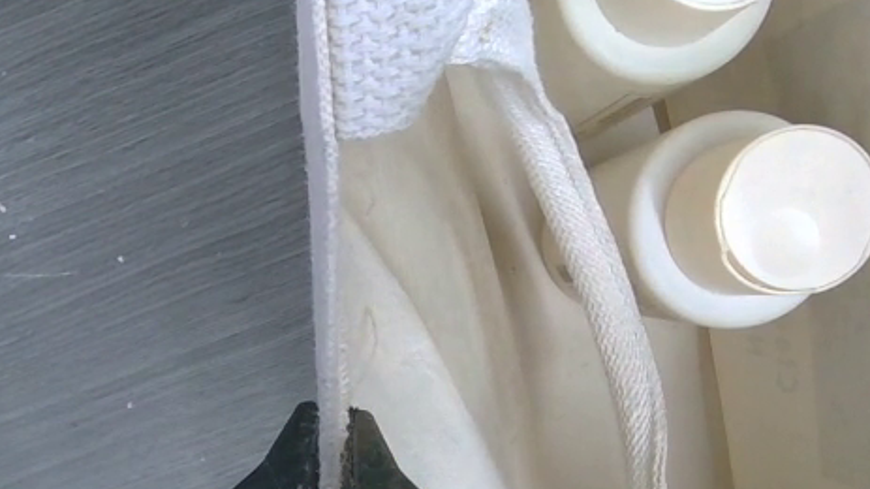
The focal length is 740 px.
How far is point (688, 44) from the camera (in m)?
0.22
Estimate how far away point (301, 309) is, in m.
0.36
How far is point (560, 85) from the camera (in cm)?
26.5
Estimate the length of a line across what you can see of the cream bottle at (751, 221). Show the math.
Physical span ≈ 6.5 cm
Endpoints: (711, 115), (786, 310)
Span in pixels = √((786 - 711)² + (310 - 115)²) = 209 px
